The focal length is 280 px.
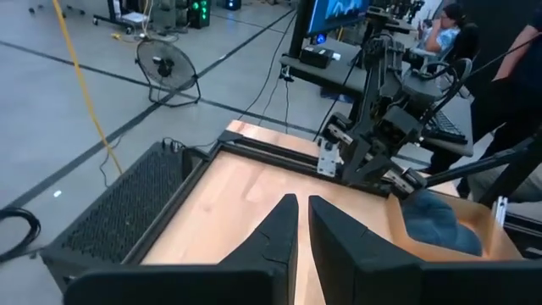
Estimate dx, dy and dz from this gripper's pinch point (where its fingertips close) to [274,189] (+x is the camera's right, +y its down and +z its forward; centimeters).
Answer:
(-0.6, 6.8, 59.4)

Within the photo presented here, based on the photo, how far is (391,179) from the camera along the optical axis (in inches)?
18.87

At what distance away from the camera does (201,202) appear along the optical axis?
24.53 inches

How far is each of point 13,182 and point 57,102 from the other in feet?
3.085

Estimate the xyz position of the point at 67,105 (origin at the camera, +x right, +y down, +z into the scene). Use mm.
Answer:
(-1700, -411, 2240)

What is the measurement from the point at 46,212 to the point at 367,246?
74.22 inches

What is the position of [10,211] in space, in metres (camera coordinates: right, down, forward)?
(-1.152, 0.246, 1.191)

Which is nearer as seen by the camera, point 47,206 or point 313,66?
point 313,66

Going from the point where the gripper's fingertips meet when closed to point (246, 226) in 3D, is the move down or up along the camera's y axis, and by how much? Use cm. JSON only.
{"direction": "down", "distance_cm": 13.6}

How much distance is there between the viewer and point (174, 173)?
1.039 m

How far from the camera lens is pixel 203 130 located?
2.337 meters

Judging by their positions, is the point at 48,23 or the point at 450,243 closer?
the point at 450,243

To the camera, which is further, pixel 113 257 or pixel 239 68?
pixel 239 68

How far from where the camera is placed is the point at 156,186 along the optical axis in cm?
97.1

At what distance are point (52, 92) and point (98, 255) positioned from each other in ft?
7.500

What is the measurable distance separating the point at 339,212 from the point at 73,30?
182.22 inches

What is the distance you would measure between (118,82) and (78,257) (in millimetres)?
2449

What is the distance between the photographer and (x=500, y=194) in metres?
0.681

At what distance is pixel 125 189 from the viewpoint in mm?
940

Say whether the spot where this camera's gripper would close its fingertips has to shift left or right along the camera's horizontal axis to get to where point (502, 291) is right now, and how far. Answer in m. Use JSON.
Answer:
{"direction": "right", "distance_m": 0.020}

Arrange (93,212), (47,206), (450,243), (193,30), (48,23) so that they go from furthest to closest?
1. (193,30)
2. (48,23)
3. (47,206)
4. (93,212)
5. (450,243)

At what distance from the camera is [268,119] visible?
272.5 centimetres

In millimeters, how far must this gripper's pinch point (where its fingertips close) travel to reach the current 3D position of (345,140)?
383

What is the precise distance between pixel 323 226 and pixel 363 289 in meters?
0.027

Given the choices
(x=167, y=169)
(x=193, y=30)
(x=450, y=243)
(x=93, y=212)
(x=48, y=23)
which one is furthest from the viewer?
(x=193, y=30)

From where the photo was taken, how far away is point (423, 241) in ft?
1.930

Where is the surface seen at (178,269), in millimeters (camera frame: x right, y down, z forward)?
(-12, 15, 35)
